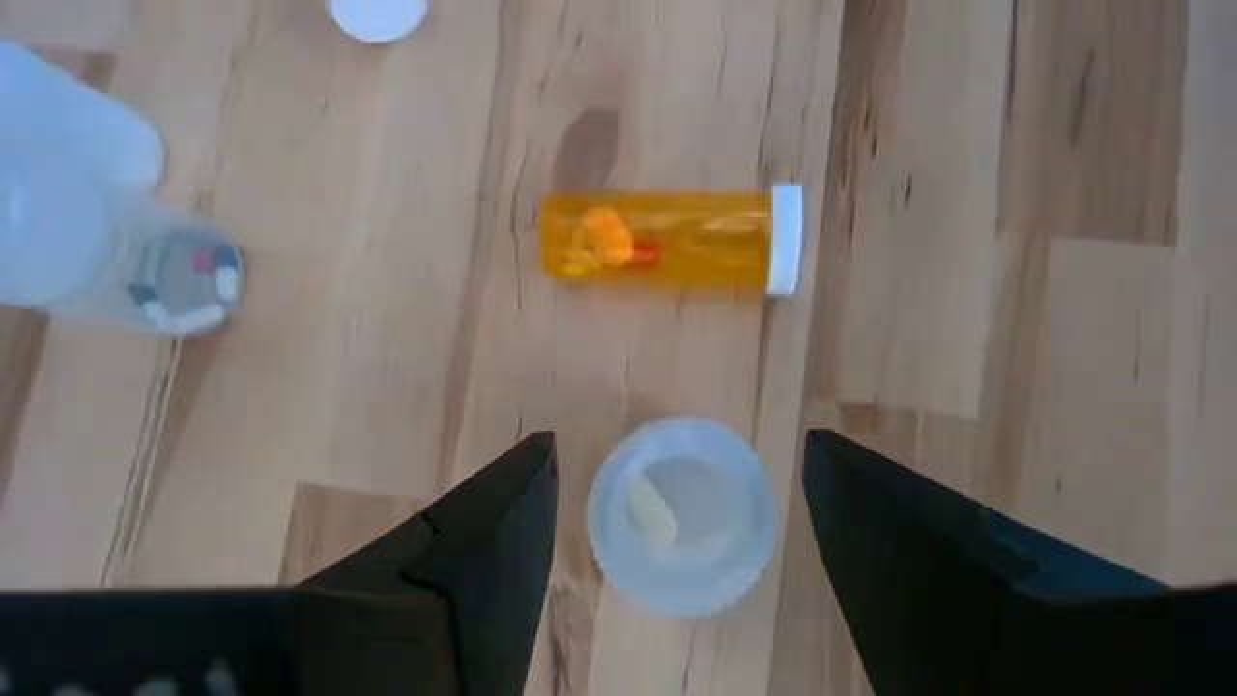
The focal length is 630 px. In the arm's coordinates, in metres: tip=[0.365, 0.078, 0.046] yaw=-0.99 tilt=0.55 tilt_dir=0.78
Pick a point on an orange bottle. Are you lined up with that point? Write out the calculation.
Orange bottle: at (665, 240)
Spot straight below the gripper: (695, 456)
Error right in the picture ≈ -0.007 m
Error up in the picture ≈ 0.053 m
Picture right, in the arm's axes = (cos(yaw), sin(yaw)) = (cos(-0.99), sin(-0.99)) = (0.549, -0.836)
Picture up, in the arm's axes = (-sin(yaw), cos(yaw)) = (0.836, 0.549)
Move = error right × picture right + error up × picture up = -0.007 × (0.549, -0.836) + 0.053 × (0.836, 0.549) = (0.040, 0.035) m
Goal = tip + move = (0.365, 0.078) + (0.040, 0.035) = (0.405, 0.113) m
Distance to move = √(0.040² + 0.035²) = 0.053 m
Lined up (within 0.02 m)? 0.053 ≥ 0.02, so no
